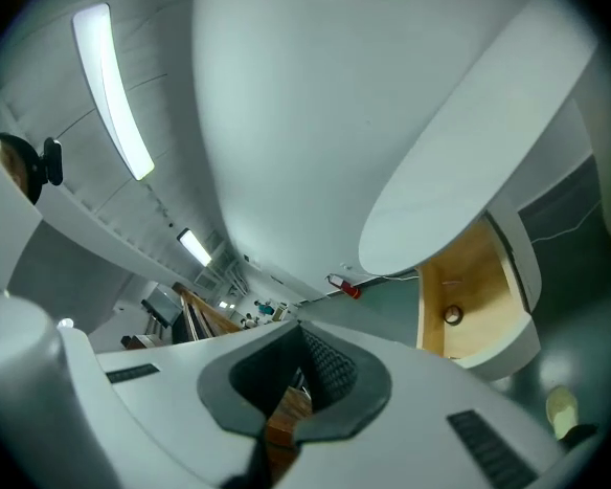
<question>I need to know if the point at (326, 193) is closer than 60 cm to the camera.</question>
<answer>no</answer>
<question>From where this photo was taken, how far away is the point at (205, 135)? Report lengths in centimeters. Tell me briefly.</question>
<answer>The distance between the lens and the point at (205, 135) is 103.1 cm.</answer>
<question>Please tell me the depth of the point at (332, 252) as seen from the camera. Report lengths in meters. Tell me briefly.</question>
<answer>From the lens, the point at (332, 252) is about 1.559 m away.</answer>
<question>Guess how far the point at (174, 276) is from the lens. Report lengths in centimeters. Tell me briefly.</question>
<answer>The range from the camera to the point at (174, 276) is 200.6 cm.</answer>
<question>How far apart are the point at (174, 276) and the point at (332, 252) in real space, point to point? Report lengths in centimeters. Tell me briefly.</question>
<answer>The distance of the point at (174, 276) from the point at (332, 252) is about 237.4 cm.</answer>
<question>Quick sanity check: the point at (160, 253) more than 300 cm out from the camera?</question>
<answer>no</answer>
